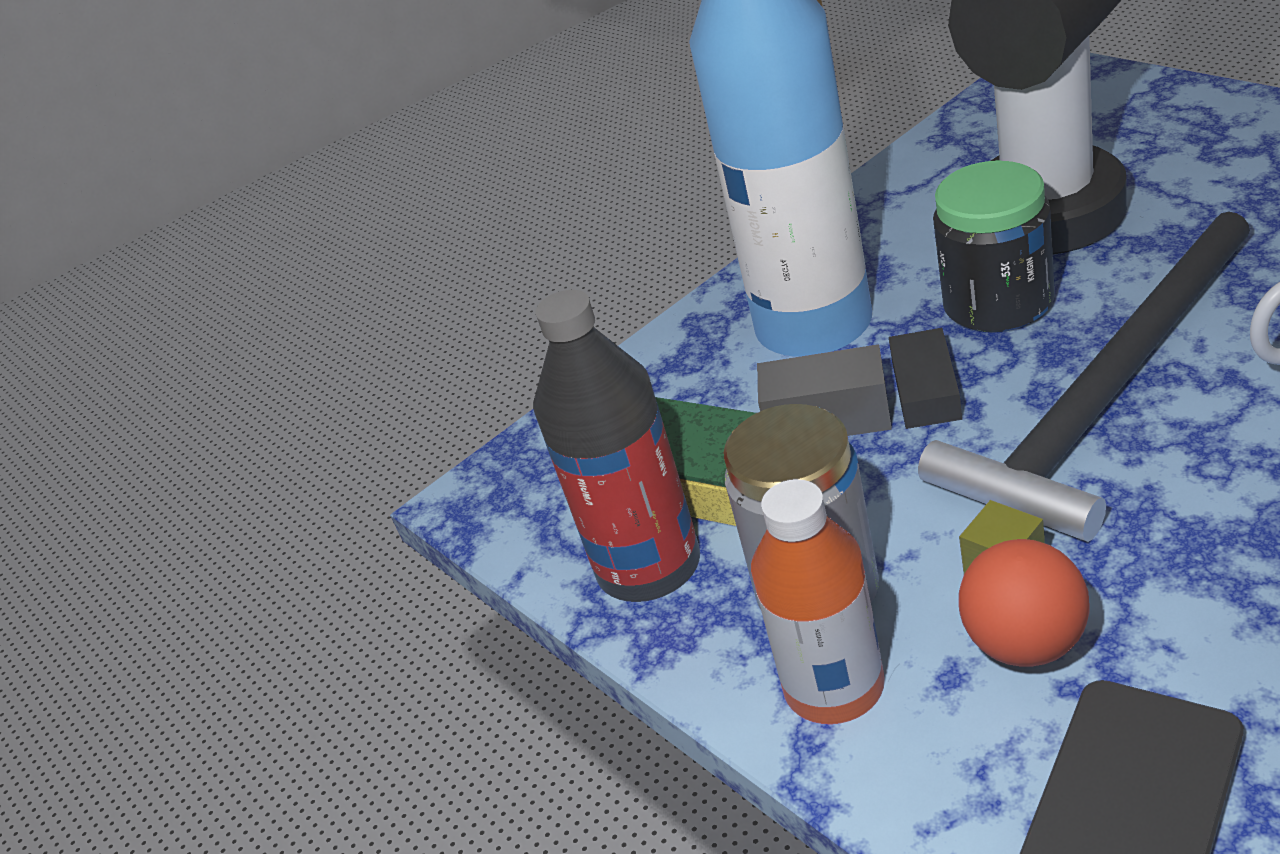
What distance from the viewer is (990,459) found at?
2.667 ft

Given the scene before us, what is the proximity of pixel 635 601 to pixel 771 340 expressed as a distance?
0.815 feet

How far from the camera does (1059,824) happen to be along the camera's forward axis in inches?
25.14

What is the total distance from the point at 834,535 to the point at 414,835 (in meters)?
1.110

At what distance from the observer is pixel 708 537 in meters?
0.854

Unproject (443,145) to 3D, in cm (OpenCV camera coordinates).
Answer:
(-44.5, -63.7, 305.3)

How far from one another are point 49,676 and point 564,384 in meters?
1.556

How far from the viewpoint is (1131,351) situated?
86.0cm

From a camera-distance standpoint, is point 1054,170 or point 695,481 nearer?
point 695,481

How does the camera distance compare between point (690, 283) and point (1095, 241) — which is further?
point (690, 283)

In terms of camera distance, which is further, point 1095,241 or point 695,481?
point 1095,241

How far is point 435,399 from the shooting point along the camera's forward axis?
2300mm

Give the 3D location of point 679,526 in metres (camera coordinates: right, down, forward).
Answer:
(0.024, 0.060, 0.807)

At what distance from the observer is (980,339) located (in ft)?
3.084

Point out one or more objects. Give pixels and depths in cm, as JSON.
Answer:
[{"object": "hammer", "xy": [1084, 402], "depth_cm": 83.2}]

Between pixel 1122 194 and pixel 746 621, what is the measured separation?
45.1 centimetres

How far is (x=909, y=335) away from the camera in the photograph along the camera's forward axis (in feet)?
3.040

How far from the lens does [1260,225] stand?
96.3cm
